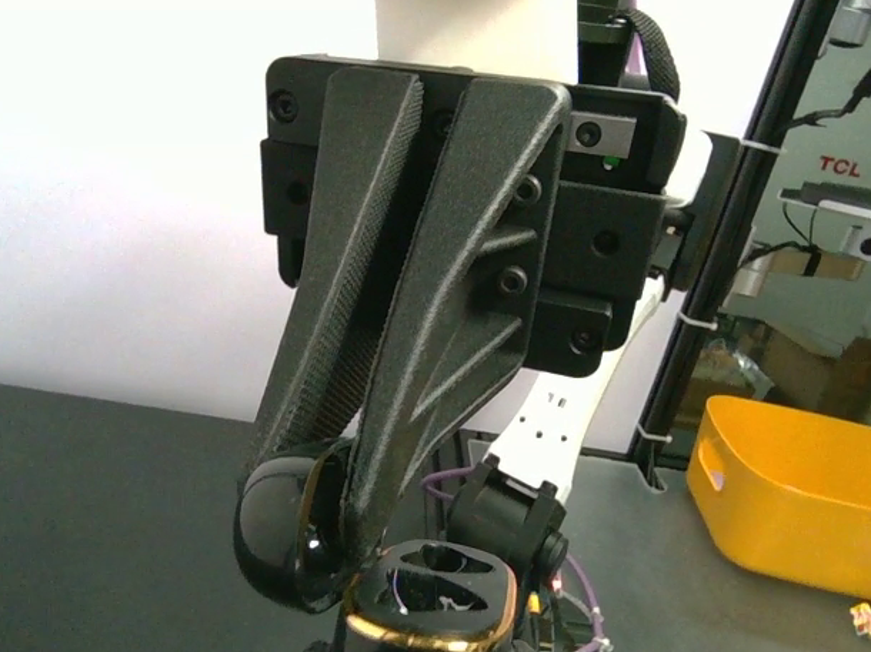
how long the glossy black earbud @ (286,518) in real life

approximately 2.1 cm

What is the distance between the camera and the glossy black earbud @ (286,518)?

approximately 8.1 cm

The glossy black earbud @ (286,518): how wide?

approximately 1.4 cm

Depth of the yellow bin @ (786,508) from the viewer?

approximately 60.7 cm

